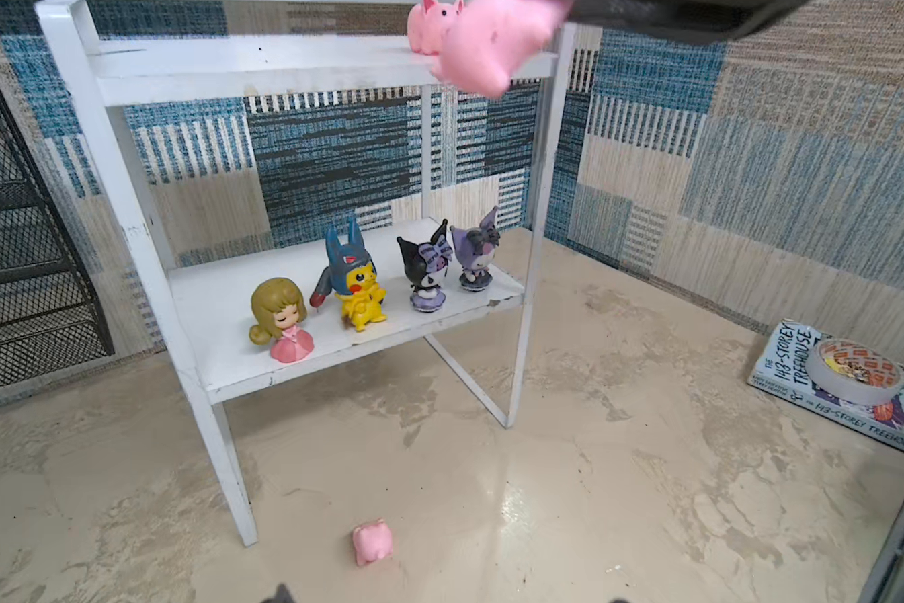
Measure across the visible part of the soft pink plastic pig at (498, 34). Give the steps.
Actual size ≈ 2.6 cm
Endpoints: (464, 11), (531, 56)
Apparent size = √((531 - 464)² + (56 - 11)²) = 81 px
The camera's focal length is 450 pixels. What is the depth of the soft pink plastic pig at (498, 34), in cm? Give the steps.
Distance = focal length × actual size / apparent size = 450 × 2.6 / 81 = 14.4 cm
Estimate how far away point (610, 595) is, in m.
0.375
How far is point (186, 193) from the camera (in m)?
0.586
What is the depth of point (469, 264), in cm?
39.1
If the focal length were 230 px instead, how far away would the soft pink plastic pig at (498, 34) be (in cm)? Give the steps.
Distance = focal length × actual size / apparent size = 230 × 2.6 / 81 = 7.4 cm
